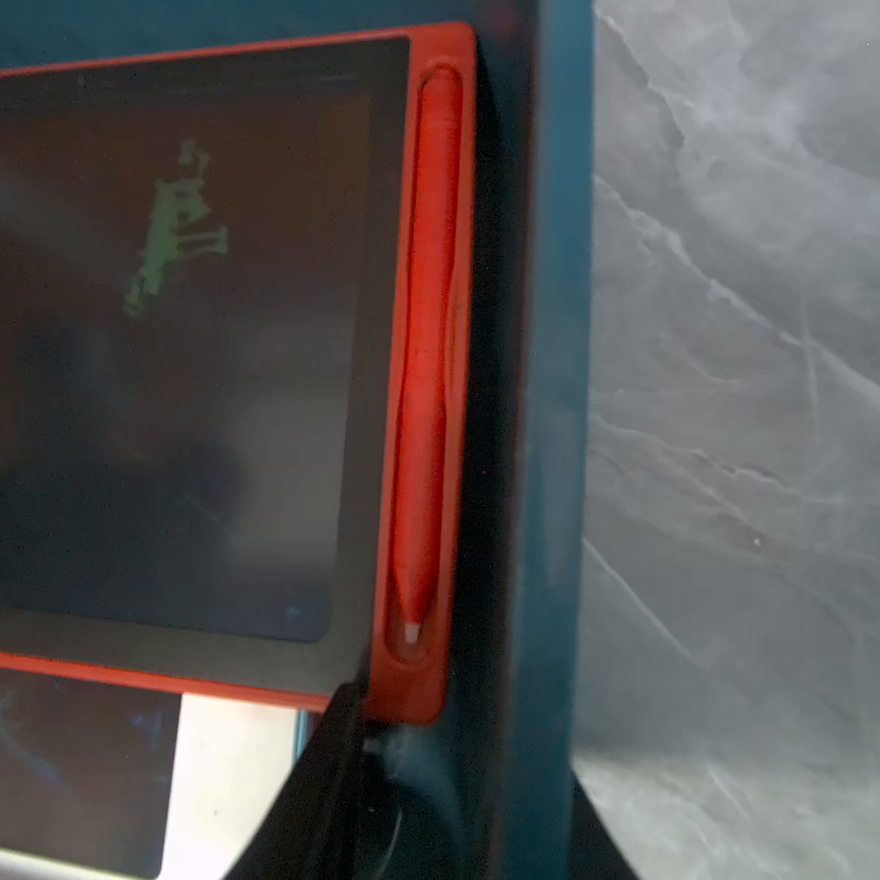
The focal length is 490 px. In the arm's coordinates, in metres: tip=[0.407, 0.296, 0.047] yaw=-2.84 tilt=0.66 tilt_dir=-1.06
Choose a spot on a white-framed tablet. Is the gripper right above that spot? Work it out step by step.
White-framed tablet: pixel (216, 763)
Where the gripper would land: (435, 711)
Error right in the image: about -0.046 m
Error up in the image: about -0.013 m
Image right, in the arm's axes = (cos(yaw), sin(yaw)) = (cos(-2.84), sin(-2.84)) = (-0.955, -0.297)
Image up, in the arm's axes = (-sin(yaw), cos(yaw)) = (0.297, -0.955)
Move = error right * image right + error up * image up = -0.046 * (-0.955, -0.297) + (-0.013) * (0.297, -0.955) = (0.040, 0.026) m
Target = tip + move = (0.407, 0.296) + (0.040, 0.026) = (0.447, 0.322) m
Distance to move = sqrt(0.040^2 + 0.026^2) = 0.048 m
Lined up (within 0.02 m)? 0.048 >= 0.02, so no
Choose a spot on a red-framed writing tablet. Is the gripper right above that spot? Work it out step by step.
Red-framed writing tablet: pixel (47, 342)
Where the gripper would land: (435, 711)
Error right in the image: about -0.096 m
Error up in the image: about 0.074 m
Image right, in the arm's axes = (cos(yaw), sin(yaw)) = (cos(-2.84), sin(-2.84)) = (-0.955, -0.297)
Image up, in the arm's axes = (-sin(yaw), cos(yaw)) = (0.297, -0.955)
Move = error right * image right + error up * image up = -0.096 * (-0.955, -0.297) + 0.074 * (0.297, -0.955) = (0.114, -0.042) m
Target = tip + move = (0.407, 0.296) + (0.114, -0.042) = (0.521, 0.254) m
Distance to move = sqrt(0.114^2 + (-0.042)^2) = 0.121 m
Lined up (within 0.02 m)? 0.121 >= 0.02, so no
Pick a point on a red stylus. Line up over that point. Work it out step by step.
Red stylus: pixel (430, 304)
Where the gripper would land: (435, 711)
Error right in the image: about -0.001 m
Error up in the image: about 0.076 m
Image right, in the arm's axes = (cos(yaw), sin(yaw)) = (cos(-2.84), sin(-2.84)) = (-0.955, -0.297)
Image up, in the arm's axes = (-sin(yaw), cos(yaw)) = (0.297, -0.955)
Move = error right * image right + error up * image up = -0.001 * (-0.955, -0.297) + 0.076 * (0.297, -0.955) = (0.024, -0.072) m
Target = tip + move = (0.407, 0.296) + (0.024, -0.072) = (0.431, 0.224) m
Distance to move = sqrt(0.024^2 + (-0.072)^2) = 0.076 m
Lined up to begin with (within 0.02 m)? 0.076 >= 0.02, so no
